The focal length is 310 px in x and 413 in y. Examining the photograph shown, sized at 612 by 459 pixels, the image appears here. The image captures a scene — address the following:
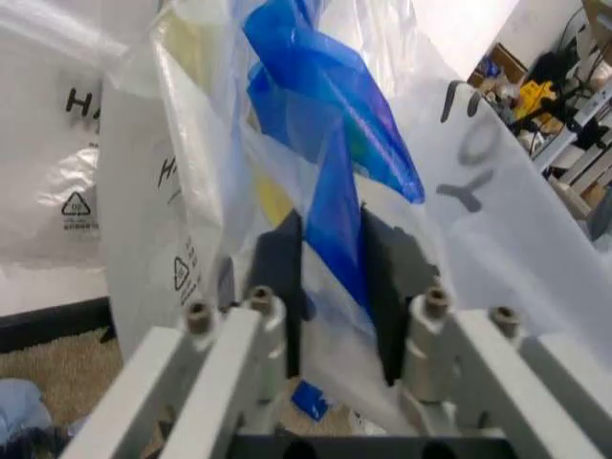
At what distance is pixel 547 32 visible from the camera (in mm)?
2748

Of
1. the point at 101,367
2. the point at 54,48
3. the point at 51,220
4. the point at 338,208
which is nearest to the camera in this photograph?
the point at 338,208

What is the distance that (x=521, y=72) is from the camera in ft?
9.075

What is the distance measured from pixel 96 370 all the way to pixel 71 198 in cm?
26.9

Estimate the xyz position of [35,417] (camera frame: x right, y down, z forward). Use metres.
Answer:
(-0.316, 0.164, 0.363)

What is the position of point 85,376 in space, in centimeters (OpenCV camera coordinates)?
(-29.2, 14.5, 41.2)

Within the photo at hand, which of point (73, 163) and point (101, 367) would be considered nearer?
point (73, 163)

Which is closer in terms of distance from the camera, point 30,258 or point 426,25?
point 30,258

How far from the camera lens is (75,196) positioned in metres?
0.234

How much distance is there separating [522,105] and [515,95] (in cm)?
9.3

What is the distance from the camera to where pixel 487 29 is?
512 mm

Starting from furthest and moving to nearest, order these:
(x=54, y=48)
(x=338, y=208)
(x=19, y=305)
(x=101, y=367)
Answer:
(x=101, y=367)
(x=19, y=305)
(x=54, y=48)
(x=338, y=208)

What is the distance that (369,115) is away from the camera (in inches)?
5.20

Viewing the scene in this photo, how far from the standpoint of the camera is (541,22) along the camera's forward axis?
2667 millimetres

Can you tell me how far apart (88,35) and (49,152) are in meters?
0.069

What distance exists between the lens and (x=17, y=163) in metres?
0.209

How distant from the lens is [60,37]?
0.614ft

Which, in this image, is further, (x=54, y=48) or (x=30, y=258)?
(x=30, y=258)

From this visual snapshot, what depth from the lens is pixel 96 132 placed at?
0.726ft

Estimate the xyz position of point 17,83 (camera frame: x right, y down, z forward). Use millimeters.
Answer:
(-176, -68, 190)

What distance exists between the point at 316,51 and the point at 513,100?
3232mm

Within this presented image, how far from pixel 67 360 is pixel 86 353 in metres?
0.021

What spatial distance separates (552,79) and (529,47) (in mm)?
297
